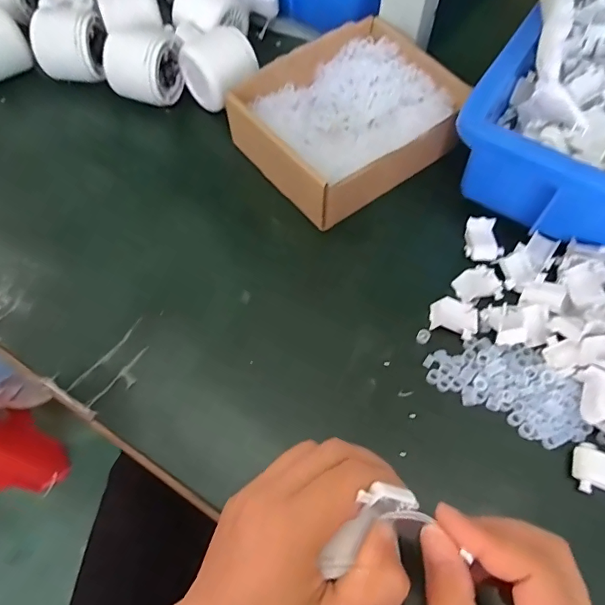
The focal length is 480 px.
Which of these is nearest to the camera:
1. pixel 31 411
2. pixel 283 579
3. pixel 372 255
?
pixel 283 579

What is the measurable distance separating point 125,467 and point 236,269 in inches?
9.77

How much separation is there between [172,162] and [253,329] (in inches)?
7.39

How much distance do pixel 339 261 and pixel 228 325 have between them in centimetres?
10.2

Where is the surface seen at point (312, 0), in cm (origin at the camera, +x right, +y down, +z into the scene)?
(1.0, -29.5, 47.8)

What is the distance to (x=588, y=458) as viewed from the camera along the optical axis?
292 millimetres

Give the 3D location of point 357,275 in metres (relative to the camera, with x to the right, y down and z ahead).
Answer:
(0.044, -0.022, 0.384)

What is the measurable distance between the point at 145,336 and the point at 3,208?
188mm

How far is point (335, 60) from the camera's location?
438mm

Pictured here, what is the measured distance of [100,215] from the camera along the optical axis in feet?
1.35

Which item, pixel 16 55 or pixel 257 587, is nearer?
pixel 257 587

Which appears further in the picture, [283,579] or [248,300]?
[248,300]

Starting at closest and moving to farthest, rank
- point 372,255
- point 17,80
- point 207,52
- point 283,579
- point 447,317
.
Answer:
point 283,579
point 447,317
point 372,255
point 207,52
point 17,80

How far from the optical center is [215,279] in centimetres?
36.4

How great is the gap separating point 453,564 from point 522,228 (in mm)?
271

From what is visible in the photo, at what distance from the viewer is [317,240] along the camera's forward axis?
38.8cm

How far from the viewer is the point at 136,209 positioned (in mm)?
415

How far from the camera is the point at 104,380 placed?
12.73 inches

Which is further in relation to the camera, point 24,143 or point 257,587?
point 24,143

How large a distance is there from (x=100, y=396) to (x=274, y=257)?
16.0cm

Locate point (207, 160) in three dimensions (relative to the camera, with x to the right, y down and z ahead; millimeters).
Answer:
(-84, -126, 434)

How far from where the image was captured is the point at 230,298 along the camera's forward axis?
0.36m

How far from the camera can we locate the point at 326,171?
39.3cm
